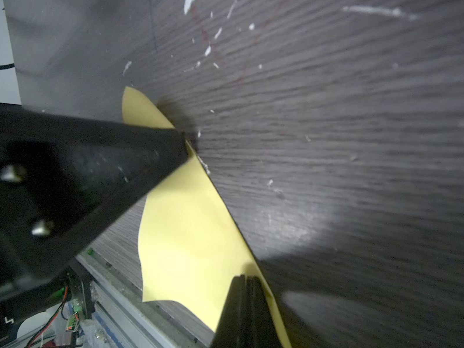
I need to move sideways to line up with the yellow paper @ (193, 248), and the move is 36 millimetres left.
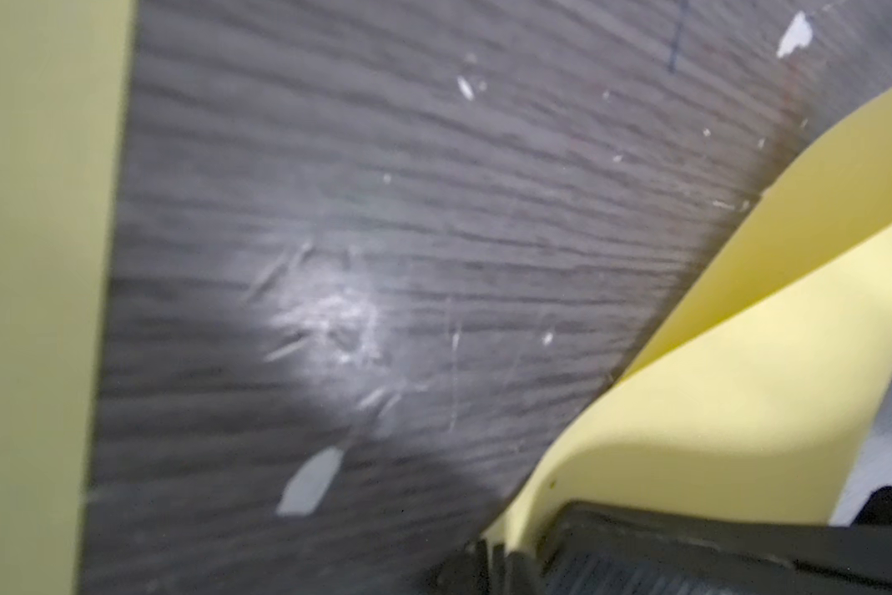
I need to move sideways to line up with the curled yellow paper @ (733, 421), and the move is 48 millimetres right.
